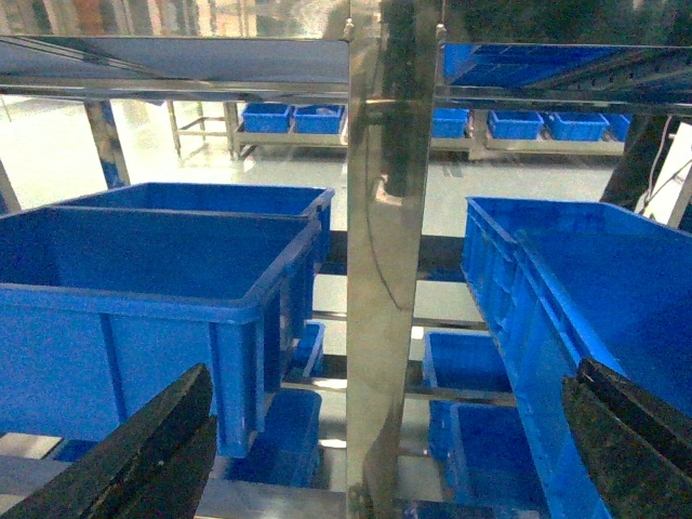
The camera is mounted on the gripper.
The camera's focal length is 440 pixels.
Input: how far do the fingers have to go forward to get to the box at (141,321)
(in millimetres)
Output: The box at (141,321) is 233mm ahead.
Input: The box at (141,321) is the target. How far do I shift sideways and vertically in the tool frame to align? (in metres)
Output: The sideways and vertical offset from the gripper's axis to the box at (141,321) is 0.195m to the left and 0.163m down.
